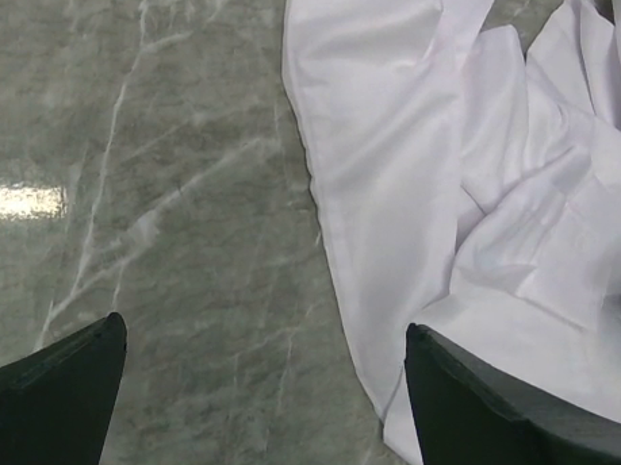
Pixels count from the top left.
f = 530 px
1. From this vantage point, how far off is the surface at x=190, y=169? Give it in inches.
approx. 11.4 inches
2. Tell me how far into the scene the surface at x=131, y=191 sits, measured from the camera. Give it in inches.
approx. 10.9 inches
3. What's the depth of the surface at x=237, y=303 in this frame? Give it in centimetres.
approx. 29.6 centimetres
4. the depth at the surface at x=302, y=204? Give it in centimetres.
approx. 31.7 centimetres
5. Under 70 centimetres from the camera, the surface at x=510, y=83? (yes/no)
yes
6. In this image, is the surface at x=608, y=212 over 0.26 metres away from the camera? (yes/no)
yes
